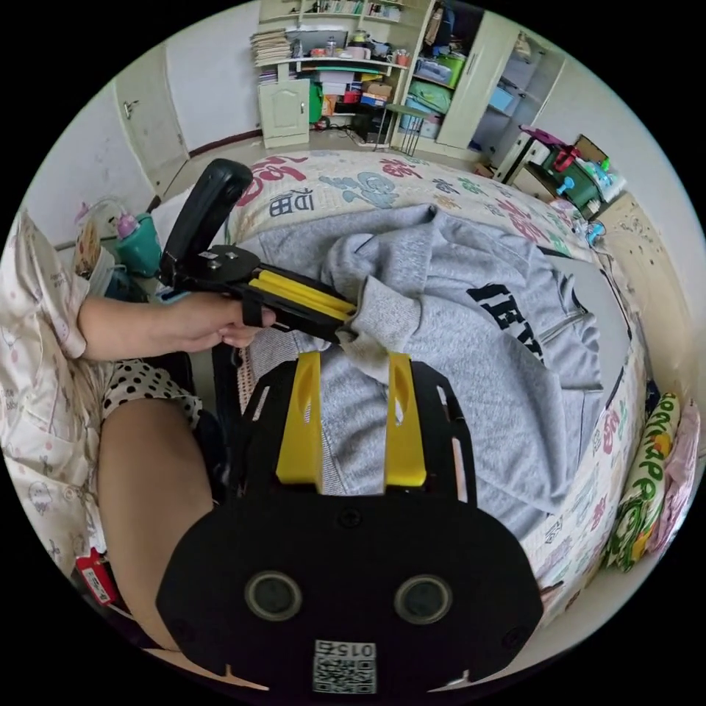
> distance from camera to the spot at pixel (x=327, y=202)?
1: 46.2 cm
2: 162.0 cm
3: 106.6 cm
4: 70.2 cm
1
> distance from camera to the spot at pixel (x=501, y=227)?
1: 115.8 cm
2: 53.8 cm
2
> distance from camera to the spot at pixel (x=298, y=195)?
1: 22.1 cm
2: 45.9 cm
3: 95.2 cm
2
